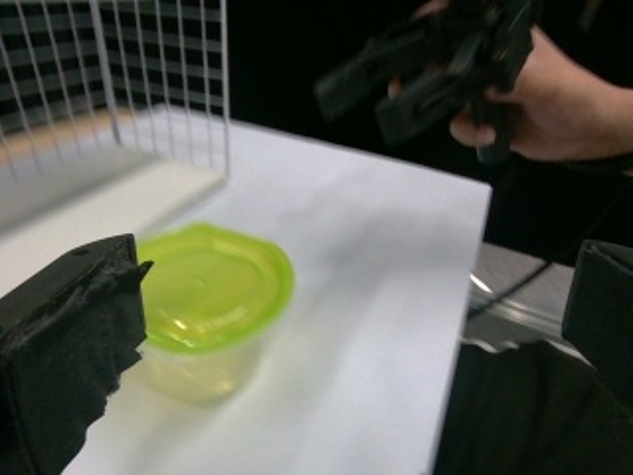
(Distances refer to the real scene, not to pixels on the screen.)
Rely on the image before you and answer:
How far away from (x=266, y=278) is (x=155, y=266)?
6.7 cm

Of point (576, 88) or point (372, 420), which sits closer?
point (372, 420)

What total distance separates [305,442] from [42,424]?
7.38 inches

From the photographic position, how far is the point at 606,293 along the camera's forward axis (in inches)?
3.20

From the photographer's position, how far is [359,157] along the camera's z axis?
572 millimetres

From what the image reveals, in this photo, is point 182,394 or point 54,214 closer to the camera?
point 182,394

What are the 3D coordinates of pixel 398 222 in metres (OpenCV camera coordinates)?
(0.083, -0.015, 0.436)

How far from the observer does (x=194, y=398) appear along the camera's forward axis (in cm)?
24.2

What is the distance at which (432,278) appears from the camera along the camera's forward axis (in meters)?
0.36

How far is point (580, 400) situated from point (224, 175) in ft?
1.25

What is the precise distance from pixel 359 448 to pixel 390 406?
34 mm

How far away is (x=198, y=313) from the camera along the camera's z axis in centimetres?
21.7

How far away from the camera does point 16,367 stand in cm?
5.5

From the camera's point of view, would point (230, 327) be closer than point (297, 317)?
Yes

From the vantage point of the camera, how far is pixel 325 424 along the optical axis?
0.774ft

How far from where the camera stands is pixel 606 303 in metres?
0.08

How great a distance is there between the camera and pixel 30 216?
35.8 cm

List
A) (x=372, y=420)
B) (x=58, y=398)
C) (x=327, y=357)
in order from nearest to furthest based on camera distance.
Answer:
1. (x=58, y=398)
2. (x=372, y=420)
3. (x=327, y=357)

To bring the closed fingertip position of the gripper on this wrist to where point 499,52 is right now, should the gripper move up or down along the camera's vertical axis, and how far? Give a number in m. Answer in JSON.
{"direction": "up", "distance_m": 0.108}

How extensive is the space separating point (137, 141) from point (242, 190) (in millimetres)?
175

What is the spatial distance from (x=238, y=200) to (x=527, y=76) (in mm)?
280

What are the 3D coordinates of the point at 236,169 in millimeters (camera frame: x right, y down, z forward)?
(-95, -80, 507)

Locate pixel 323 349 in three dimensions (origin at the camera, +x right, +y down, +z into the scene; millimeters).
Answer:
(5, 74, 283)

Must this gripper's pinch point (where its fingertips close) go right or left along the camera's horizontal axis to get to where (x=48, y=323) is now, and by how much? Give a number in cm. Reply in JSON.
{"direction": "left", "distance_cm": 4.7}

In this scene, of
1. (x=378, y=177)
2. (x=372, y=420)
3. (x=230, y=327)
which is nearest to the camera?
(x=230, y=327)

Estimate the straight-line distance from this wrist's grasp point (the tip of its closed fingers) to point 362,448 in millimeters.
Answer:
154

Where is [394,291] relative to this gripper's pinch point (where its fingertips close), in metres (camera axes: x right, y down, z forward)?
(0.053, 0.036, 0.228)
